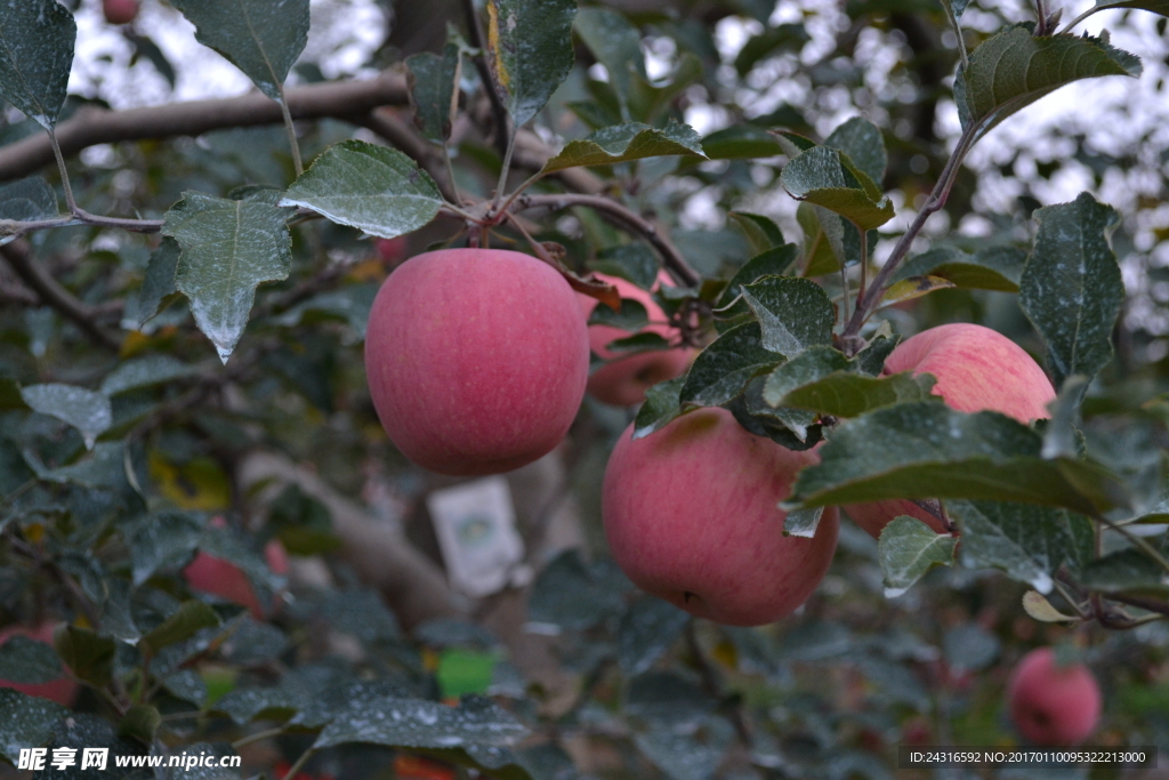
### Find the depth of the small distant apple at (633, 367). Give it in cm.
58.1cm.

### Estimate depth: the red apple at (712, 521). Give it in cm.
41.9cm.

### Which is more close to camera, the thin twig at (910, 238) or the surface at (633, 107)?
The thin twig at (910, 238).

### Quick one: depth of the surface at (702, 442) (cm)?
43.2cm.

### Let me check the distance from the thin twig at (910, 238) to the small distant apple at (633, 367). Give it in cm.
21.0cm.

